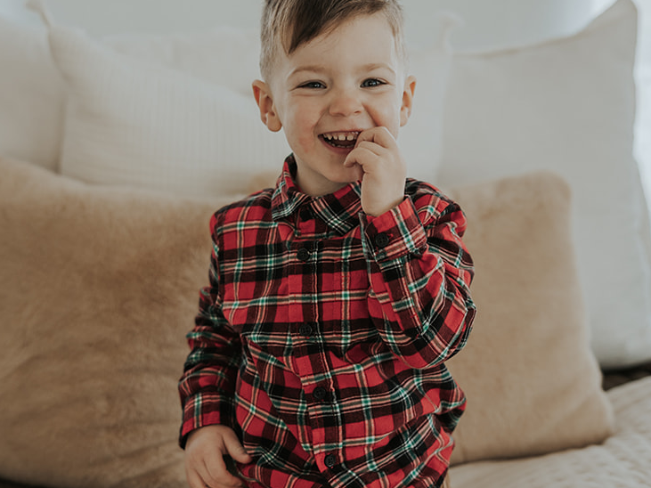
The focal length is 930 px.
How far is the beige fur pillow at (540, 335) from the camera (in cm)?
118.2
